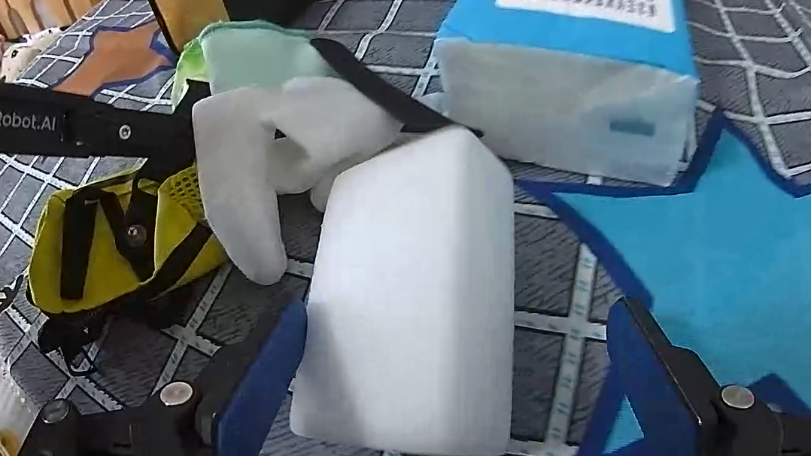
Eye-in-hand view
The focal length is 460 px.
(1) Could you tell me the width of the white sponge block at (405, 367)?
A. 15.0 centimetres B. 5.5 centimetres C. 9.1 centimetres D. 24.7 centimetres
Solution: B.
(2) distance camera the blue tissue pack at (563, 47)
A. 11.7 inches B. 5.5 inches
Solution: B.
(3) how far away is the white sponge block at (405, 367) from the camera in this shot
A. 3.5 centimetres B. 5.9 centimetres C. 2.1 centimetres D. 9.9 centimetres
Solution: D.
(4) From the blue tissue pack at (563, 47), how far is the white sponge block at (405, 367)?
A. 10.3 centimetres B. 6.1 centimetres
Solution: A.
